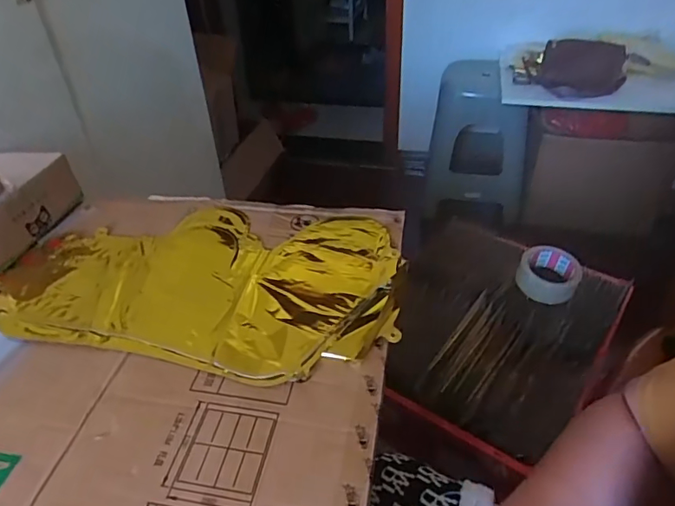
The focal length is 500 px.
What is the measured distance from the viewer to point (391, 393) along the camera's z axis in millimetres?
740

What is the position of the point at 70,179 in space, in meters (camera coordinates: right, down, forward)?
(-0.370, -0.101, 0.696)

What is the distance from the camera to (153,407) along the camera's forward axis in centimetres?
44.2

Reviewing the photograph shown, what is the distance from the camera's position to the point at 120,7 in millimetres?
1352

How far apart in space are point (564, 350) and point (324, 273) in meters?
0.45

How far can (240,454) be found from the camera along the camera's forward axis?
404mm

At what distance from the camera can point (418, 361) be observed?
73.7cm

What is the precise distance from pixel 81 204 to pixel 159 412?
1.377 feet

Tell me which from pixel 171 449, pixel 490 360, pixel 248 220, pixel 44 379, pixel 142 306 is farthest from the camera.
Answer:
pixel 490 360

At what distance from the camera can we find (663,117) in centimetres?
183.5

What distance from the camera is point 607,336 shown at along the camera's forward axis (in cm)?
83.2

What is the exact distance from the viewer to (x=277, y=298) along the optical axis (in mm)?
536

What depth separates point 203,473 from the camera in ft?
1.29

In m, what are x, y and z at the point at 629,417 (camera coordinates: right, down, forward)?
(0.207, 0.117, 0.355)

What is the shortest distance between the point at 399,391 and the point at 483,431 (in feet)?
0.41

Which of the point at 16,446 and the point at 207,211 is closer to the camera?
the point at 16,446

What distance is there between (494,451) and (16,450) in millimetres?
558

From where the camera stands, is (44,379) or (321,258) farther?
(321,258)

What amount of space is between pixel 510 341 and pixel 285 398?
1.553ft

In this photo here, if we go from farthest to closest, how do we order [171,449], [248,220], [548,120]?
[548,120] → [248,220] → [171,449]

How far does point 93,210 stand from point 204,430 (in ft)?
1.40

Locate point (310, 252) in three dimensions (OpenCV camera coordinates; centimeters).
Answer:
(-3.2, 0.0, 59.9)

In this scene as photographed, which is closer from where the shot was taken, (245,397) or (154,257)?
(245,397)
